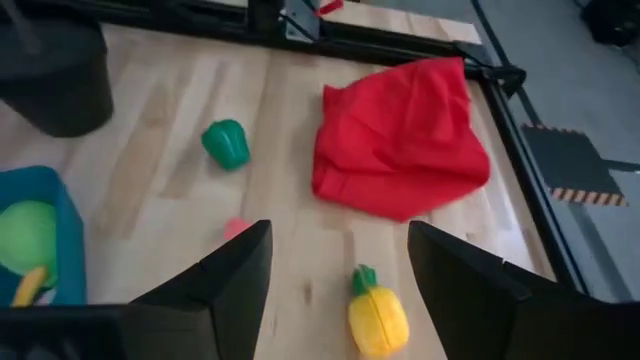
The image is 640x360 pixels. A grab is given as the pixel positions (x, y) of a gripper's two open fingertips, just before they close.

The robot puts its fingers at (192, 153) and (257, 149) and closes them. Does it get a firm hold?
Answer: Yes

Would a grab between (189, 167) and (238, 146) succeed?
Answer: No

